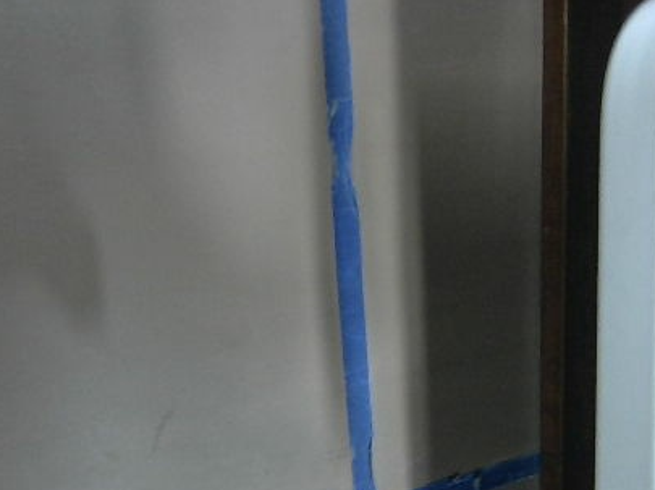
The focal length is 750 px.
### please estimate depth for pixel (225, 290)
Answer in cm. No need to be exact. Answer in a sentence.
Along the camera's viewing axis, pixel (225, 290) is 24 centimeters out.

### Estimate the distance from the camera to pixel (57, 278). Answer in cm. No need to be exact. Answer in a sentence.
The scene depth at pixel (57, 278) is 22 centimeters.

### Please verify whether the lens is less than 7 centimeters from pixel (629, 254). (yes/no)
No

